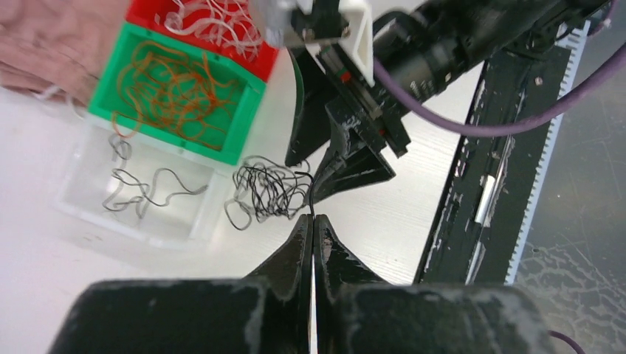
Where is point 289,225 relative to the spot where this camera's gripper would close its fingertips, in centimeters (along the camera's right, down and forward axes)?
(-3.9, 4.9, 30.6)

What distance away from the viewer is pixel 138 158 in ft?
1.49

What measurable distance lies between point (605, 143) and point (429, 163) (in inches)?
10.38

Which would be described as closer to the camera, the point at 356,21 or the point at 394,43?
the point at 356,21

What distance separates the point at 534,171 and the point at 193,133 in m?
0.49

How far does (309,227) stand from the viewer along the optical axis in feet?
0.39

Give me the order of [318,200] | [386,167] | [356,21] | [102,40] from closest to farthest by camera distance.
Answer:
[356,21] → [386,167] → [318,200] → [102,40]

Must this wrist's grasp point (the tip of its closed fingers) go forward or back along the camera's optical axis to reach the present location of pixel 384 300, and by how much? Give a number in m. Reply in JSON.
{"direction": "back", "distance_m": 0.117}

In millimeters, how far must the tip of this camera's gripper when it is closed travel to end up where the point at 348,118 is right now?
66

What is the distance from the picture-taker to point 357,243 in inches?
17.95

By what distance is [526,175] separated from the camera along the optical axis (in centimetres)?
46.0

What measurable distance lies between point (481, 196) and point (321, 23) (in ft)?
1.32

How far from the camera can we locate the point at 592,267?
456mm

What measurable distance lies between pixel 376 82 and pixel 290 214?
0.29 meters

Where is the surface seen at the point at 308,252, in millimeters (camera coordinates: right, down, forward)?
(-3, 22, 95)

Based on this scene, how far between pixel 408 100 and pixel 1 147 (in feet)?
1.86

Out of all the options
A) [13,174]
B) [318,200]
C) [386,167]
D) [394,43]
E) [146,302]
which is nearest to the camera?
[146,302]

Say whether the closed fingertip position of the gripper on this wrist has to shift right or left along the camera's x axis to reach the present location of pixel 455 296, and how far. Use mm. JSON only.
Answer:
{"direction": "right", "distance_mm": 16}

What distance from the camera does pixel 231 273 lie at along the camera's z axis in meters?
0.45

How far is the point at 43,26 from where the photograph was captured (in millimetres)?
424

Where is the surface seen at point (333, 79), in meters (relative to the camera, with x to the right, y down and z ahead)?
(0.009, -0.059, 0.190)

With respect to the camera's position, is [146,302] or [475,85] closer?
[146,302]

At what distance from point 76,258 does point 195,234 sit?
0.19 meters

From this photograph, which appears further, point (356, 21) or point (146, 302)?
point (356, 21)

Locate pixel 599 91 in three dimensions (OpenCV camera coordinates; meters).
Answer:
(0.417, -0.128, 0.468)

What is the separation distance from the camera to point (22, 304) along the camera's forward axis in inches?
17.54

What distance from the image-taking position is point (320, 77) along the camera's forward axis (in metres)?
0.23
